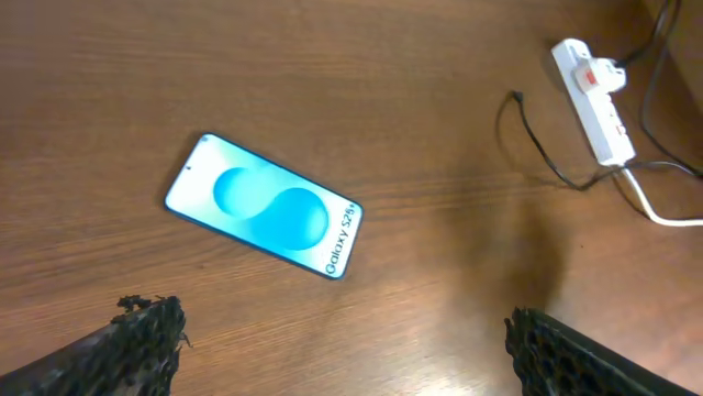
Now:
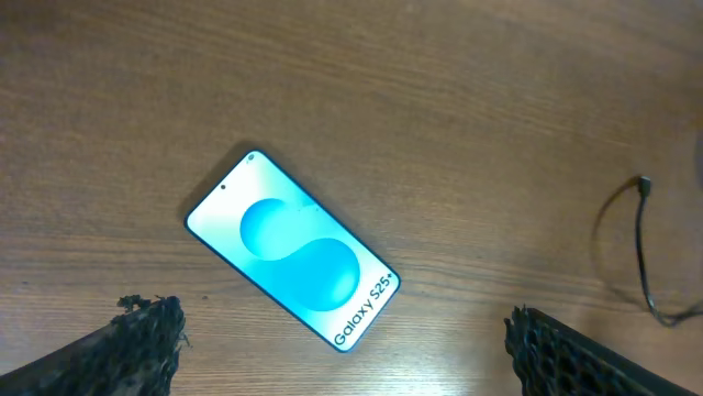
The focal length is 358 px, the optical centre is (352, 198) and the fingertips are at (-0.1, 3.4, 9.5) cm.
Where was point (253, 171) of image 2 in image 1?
[210, 149]
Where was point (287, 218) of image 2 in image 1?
[251, 180]
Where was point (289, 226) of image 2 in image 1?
[255, 186]
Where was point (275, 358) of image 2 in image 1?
[280, 302]
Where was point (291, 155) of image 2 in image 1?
[238, 135]
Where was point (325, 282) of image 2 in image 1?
[300, 223]
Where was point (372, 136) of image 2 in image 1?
[298, 107]
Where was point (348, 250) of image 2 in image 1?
[311, 193]
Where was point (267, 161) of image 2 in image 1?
[219, 139]
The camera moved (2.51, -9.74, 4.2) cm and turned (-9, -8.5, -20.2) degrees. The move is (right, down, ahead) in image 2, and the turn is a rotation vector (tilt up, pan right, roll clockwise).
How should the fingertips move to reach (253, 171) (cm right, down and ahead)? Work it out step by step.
Same point in image 1: (210, 149)
Lens distortion: small
With the camera's turn undone = (210, 149) rotated by (9, 8.5, 20.2) degrees = (298, 57)
Parallax in y = 57 - 171 = -114 px
Pixels from centre = 57 - 198 = -141 px
Depth = (focal length · move down - pixels from centre · move ahead) / parallax = (358 · (-9.74) - (-141) · 4.2) / (-114) = (-3486.92 - (-592.2)) / (-114) = -2894.72 / (-114) = 25.4 cm
Right of the camera = (x - centre x) · depth / focal length = (253 - 352) · 25.4 / 358 = -7.0 cm
Down from the camera = (y - centre y) · depth / focal length = (171 - 198) · 25.4 / 358 = -1.9 cm
Offset = (right, down, depth) - fingertips = (-7.0, -1.9, 25.4) - (-0.1, 3.4, 9.5) = (-6.9, -5.3, 15.9) cm
Between the fingers? no
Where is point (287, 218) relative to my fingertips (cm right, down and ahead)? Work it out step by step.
Same point in image 1: (251, 180)
Lens distortion: small
With the camera's turn undone = (251, 180) rotated by (9, 8.5, 20.2) degrees = (326, 100)
Parallax in y = 100 - 218 = -118 px
Pixels from centre = 100 - 198 = -98 px
Depth = (focal length · move down - pixels from centre · move ahead) / parallax = (358 · (-9.74) - (-98) · 4.2) / (-118) = (-3486.92 - (-411.6)) / (-118) = -3075.32 / (-118) = 26.1 cm
Right of the camera = (x - centre x) · depth / focal length = (287 - 352) · 26.1 / 358 = -4.7 cm
Down from the camera = (y - centre y) · depth / focal length = (218 - 198) · 26.1 / 358 = 1.5 cm
Offset = (right, down, depth) - fingertips = (-4.7, 1.5, 26.1) - (-0.1, 3.4, 9.5) = (-4.6, -1.9, 16.6) cm
Between the fingers? no
